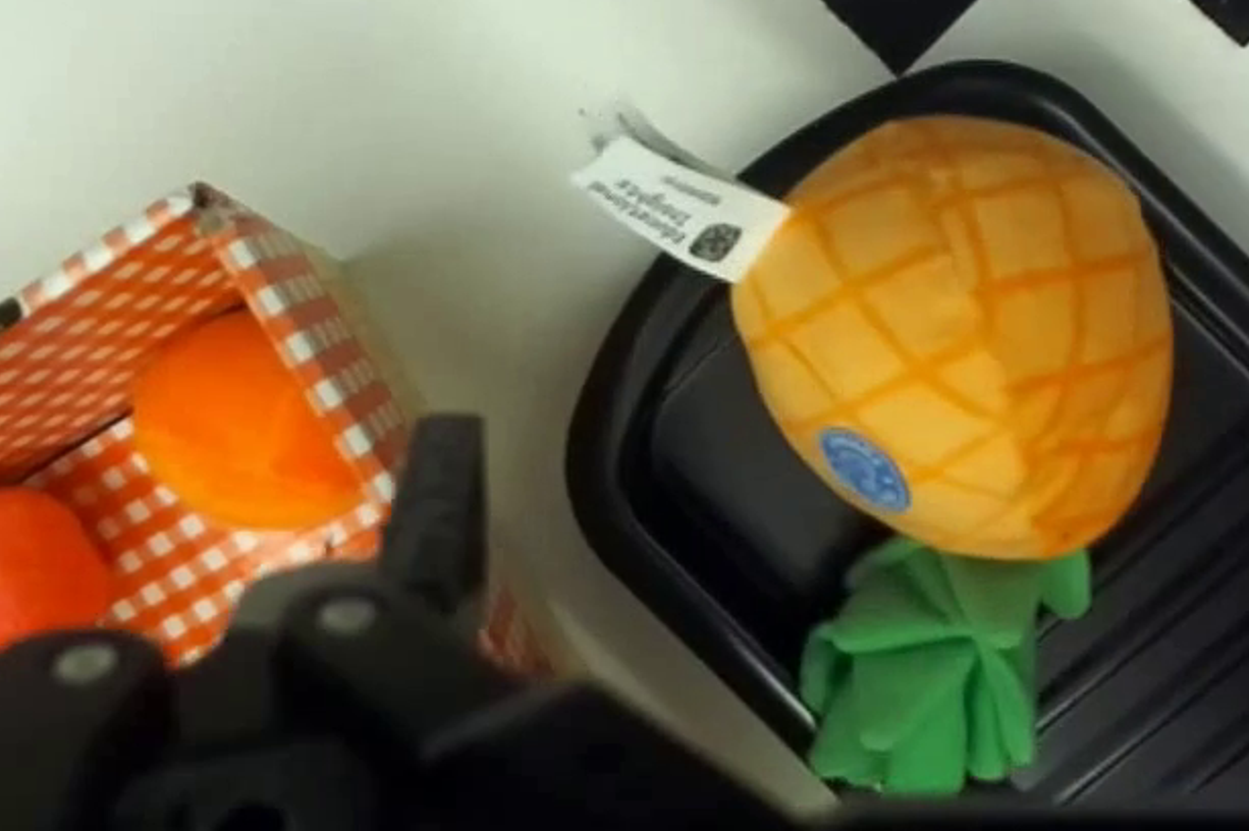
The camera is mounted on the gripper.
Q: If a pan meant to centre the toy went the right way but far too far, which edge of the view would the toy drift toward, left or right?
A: left
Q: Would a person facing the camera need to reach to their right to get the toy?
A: no
